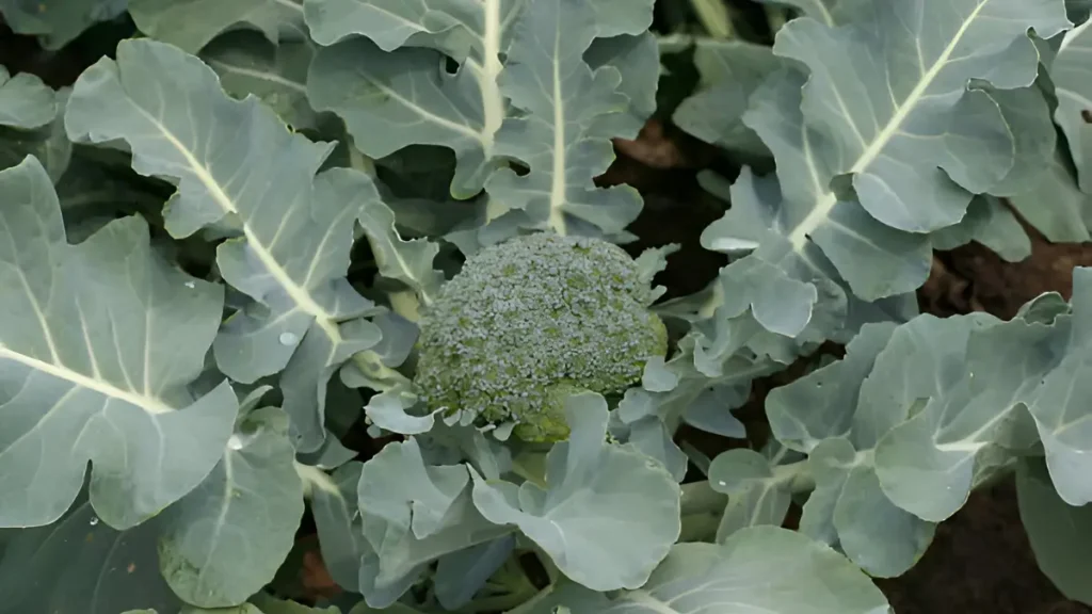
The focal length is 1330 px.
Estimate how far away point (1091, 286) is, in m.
0.690
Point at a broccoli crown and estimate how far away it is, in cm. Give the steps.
Pixel: (538, 332)
Edges: (415, 380), (651, 290)
Size in pixels = √((651 − 415)² + (380 − 290)²) = 253 px
Real size ≈ 14.5 cm
Distance from the camera = focal length × real size / size in pixels = 1330 × 14.5 / 253 = 76.2 cm
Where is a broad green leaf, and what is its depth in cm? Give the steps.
Pixel: (262, 211)
Edges: (131, 41), (341, 361)
Size in pixels = √((341 − 131)² + (361 − 41)²) = 383 px
Real size ≈ 22.3 cm
Distance from the camera = focal length × real size / size in pixels = 1330 × 22.3 / 383 = 77.4 cm
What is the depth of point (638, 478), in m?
0.649
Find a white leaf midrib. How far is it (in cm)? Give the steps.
Pixel: (247, 232)
Edges: (134, 103), (337, 342)
Size in pixels = √((337 − 134)² + (342 − 103)²) = 314 px
Real size ≈ 18.5 cm
Distance from the camera = focal length × real size / size in pixels = 1330 × 18.5 / 314 = 78.4 cm
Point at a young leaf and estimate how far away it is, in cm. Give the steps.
Pixel: (413, 518)
Edges: (378, 606), (435, 466)
Size in pixels = √((435 − 378)² + (606 − 466)²) = 151 px
Real size ≈ 7.5 cm
Distance from the camera = focal length × real size / size in pixels = 1330 × 7.5 / 151 = 66.1 cm
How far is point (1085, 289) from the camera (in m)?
0.691
